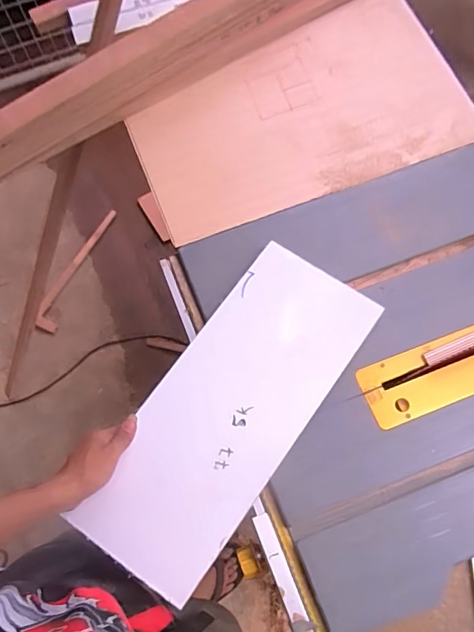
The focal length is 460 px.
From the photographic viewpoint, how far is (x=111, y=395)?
145.1cm

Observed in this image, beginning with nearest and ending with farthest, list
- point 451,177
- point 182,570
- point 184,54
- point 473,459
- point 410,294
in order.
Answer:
1. point 182,570
2. point 473,459
3. point 410,294
4. point 451,177
5. point 184,54

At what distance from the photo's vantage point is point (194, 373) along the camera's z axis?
0.64 m

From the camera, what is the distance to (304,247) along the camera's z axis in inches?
28.57

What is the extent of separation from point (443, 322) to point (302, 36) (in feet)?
1.91

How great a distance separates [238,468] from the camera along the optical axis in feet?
1.92

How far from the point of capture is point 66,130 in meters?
0.81

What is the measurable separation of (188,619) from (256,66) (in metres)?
0.93

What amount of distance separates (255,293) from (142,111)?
39.5 cm

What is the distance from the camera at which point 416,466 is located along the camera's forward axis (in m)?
0.59

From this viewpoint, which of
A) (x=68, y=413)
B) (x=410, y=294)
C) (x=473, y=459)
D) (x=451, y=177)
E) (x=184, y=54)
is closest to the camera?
(x=473, y=459)

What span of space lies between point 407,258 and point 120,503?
55.1 centimetres

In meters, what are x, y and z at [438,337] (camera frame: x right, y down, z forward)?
(0.294, 0.035, 0.656)

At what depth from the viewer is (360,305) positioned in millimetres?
654

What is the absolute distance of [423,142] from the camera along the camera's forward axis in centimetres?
79.3

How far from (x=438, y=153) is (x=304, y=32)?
336 millimetres

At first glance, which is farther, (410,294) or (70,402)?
(70,402)

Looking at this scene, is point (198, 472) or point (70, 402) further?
point (70, 402)

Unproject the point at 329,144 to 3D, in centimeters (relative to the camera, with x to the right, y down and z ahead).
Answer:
(15.7, -27.7, 80.9)

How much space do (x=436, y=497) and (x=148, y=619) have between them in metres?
0.41

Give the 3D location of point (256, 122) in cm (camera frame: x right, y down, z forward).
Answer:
(3.5, -31.9, 83.7)

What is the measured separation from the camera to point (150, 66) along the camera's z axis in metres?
0.83
